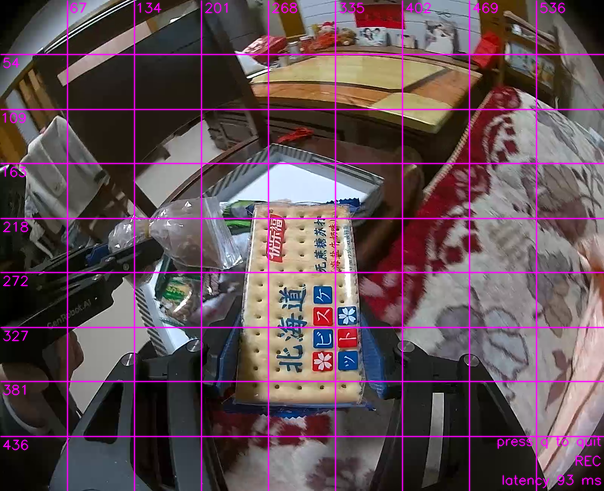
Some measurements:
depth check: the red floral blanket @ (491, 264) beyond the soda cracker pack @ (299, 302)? Yes.
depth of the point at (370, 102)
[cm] Approx. 46.6 centimetres.
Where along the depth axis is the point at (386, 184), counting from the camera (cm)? Approx. 30.6 centimetres.
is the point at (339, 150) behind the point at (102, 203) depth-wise No.
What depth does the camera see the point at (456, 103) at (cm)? Approx. 42.0 centimetres.
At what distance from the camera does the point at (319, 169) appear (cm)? Approx. 33.9 centimetres.
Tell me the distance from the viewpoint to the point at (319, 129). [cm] Approx. 64.9 centimetres.
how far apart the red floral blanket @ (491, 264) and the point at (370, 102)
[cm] Approx. 45.7 centimetres.
